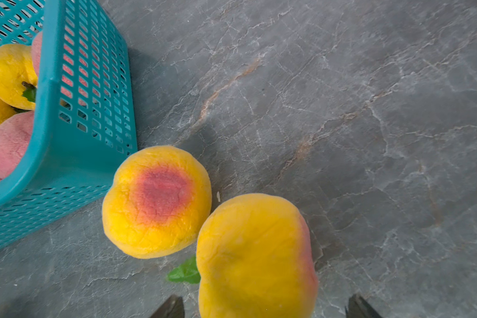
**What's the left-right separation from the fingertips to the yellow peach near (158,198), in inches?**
2.8 inches left

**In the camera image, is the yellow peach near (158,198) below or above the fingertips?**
Above

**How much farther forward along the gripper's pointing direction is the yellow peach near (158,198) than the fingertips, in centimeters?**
Approx. 5.3 centimeters

